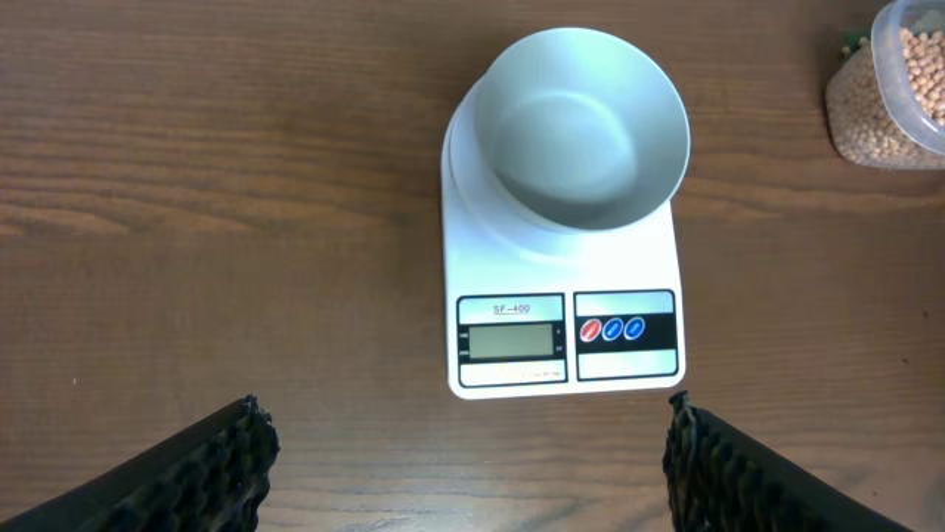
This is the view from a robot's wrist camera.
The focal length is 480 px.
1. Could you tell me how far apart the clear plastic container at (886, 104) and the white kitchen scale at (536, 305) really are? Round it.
26 cm
